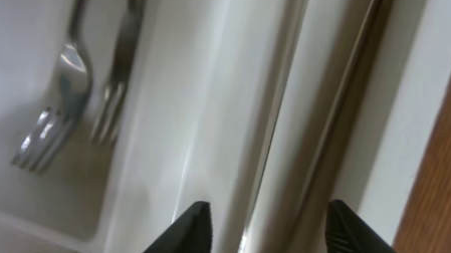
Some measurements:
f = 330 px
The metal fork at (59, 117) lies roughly 153 mm from the fingertips.
